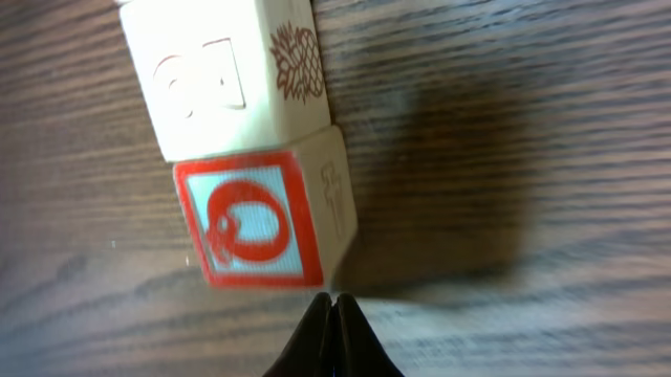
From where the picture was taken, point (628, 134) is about 7.2 cm away.
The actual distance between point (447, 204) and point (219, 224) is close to 5.5 cm.
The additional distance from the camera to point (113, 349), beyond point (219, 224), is 7.3 cm.
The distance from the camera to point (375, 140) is 8.7 cm.
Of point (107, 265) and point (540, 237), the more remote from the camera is point (107, 265).
